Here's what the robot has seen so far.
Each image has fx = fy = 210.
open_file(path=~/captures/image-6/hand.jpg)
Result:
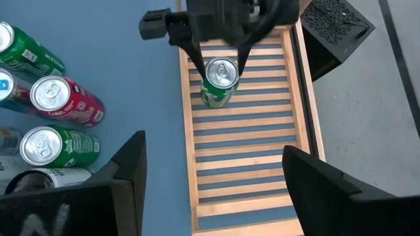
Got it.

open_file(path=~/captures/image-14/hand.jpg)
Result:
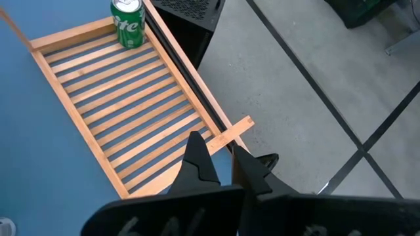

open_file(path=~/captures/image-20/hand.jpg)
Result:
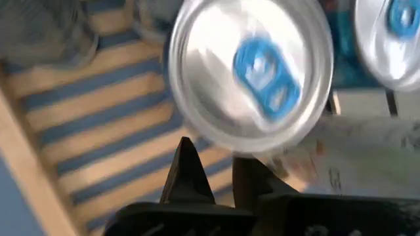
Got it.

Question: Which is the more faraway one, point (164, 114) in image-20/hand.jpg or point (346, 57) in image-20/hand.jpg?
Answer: point (164, 114) in image-20/hand.jpg

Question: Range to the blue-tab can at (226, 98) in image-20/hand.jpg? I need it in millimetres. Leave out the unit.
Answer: 60

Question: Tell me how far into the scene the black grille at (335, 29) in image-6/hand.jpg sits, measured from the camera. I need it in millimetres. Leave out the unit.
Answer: 832

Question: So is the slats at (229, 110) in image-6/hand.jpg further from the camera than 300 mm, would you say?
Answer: yes

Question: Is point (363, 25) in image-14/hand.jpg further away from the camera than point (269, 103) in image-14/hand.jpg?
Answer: yes

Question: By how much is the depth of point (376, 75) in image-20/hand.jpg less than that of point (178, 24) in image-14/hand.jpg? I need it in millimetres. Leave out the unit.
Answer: 870

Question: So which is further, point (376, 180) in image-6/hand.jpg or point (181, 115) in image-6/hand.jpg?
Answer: point (376, 180) in image-6/hand.jpg

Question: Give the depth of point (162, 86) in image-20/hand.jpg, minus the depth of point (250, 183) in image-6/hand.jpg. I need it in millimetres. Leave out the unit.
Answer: -250

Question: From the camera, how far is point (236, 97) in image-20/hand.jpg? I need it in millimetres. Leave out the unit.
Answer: 61

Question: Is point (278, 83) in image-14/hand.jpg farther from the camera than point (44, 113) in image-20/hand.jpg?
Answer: yes

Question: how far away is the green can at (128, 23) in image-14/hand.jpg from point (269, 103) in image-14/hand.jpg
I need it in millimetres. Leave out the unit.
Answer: 1302

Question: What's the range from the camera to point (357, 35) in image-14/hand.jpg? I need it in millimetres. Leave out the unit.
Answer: 2144

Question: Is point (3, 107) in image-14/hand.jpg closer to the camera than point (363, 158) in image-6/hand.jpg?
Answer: yes

